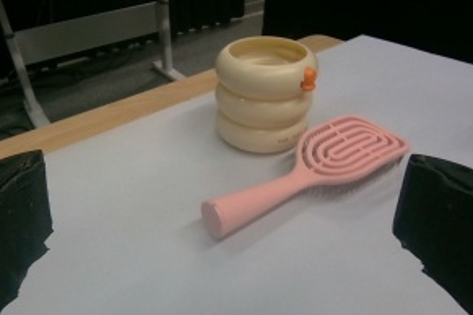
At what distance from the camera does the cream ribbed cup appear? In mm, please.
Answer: approx. 331 mm
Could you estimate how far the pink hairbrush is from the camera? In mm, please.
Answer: approx. 317 mm
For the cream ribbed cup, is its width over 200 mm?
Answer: no
